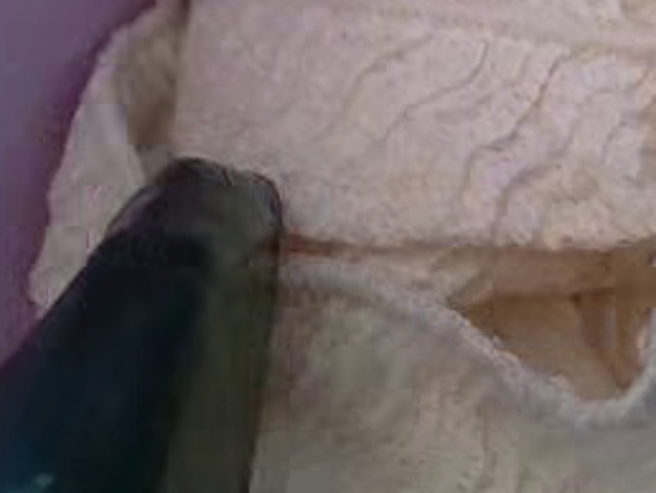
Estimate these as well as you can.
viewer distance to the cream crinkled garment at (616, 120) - 9.2 cm
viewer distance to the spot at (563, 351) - 9.6 cm
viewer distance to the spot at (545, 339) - 9.6 cm
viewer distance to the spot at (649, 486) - 9.8 cm
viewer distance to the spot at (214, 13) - 11.5 cm
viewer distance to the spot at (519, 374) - 9.1 cm
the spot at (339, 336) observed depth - 9.4 cm
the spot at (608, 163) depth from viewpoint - 9.1 cm
